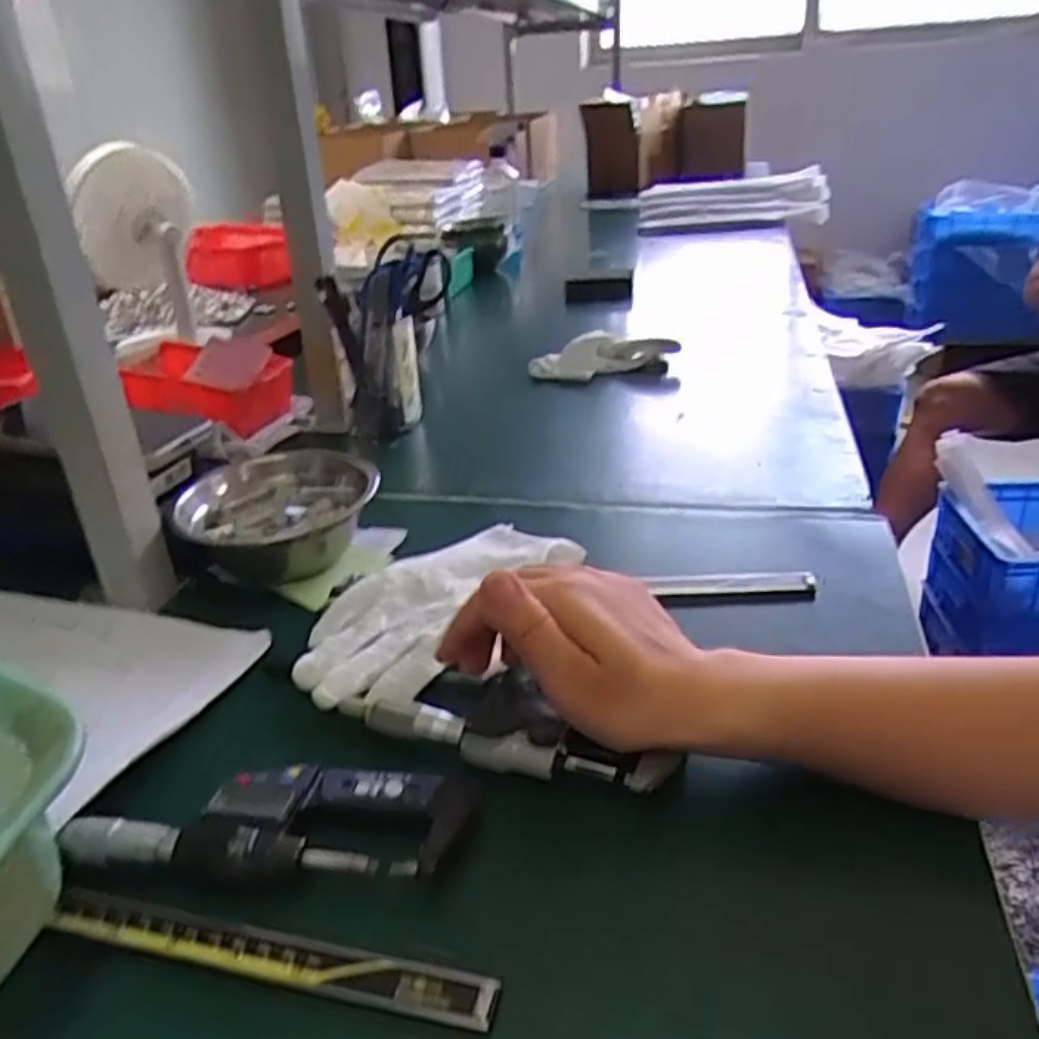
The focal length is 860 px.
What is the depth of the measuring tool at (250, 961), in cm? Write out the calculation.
Edge pixels: (56, 907), (495, 1007)
True span parallel to the image plane ≈ 16.1 cm
Apparent span = √((495 − 56)² + (1007 − 907)²) = 450 px
Depth = focal length × true span / apparent span = 860 × 16.1 / 450 = 30.8 cm
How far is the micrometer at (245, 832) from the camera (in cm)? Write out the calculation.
Edge pixels: (59, 832), (474, 818)
True span parallel to the image plane ≈ 17.1 cm
Apparent span = √((474 − 59)² + (832 − 818)²) = 415 px
Depth = focal length × true span / apparent span = 860 × 17.1 / 415 = 35.4 cm
